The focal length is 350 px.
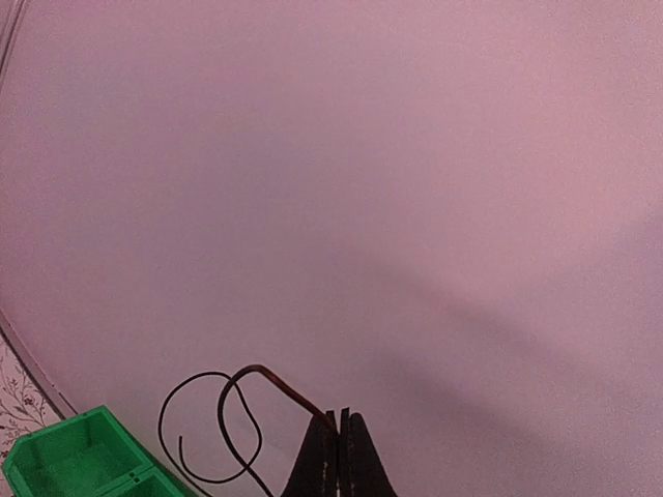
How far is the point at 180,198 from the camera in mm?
287

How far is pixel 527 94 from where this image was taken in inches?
7.41

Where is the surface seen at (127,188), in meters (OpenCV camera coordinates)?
(-0.206, -0.057, 0.311)

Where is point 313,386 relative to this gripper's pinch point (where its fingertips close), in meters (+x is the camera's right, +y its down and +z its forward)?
(-0.017, 0.060, 0.175)

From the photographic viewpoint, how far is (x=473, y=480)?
0.767ft

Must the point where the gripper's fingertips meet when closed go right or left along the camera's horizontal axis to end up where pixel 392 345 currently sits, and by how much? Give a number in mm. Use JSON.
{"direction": "right", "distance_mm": 41}

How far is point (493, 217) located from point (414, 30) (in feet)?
0.449

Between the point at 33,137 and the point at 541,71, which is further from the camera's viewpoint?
the point at 33,137

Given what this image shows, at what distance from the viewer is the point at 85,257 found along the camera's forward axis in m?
0.353

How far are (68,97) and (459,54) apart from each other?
45.0 centimetres

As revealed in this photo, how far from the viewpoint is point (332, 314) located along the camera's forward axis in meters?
0.254

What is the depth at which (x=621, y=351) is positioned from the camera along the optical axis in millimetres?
186

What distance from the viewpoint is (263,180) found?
0.258m

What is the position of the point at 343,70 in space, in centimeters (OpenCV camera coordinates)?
(0.7, -12.2, 22.6)

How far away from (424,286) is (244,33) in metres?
0.241

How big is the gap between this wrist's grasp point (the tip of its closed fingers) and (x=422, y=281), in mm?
150

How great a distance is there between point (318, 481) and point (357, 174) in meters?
0.199

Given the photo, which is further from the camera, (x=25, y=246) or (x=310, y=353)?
(x=25, y=246)

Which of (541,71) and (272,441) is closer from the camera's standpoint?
(541,71)

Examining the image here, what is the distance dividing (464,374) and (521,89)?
196mm

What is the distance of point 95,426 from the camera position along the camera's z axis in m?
0.373

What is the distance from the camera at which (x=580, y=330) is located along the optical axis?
196 mm

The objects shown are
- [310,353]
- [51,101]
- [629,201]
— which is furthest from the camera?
[51,101]

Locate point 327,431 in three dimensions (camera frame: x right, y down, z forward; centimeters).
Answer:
(-0.1, 4.6, 8.0)

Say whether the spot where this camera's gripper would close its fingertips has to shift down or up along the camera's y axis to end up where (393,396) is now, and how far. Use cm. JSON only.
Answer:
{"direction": "down", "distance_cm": 6.0}

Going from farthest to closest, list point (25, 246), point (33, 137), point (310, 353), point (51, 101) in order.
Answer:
point (25, 246) → point (33, 137) → point (51, 101) → point (310, 353)

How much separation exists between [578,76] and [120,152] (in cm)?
40.2
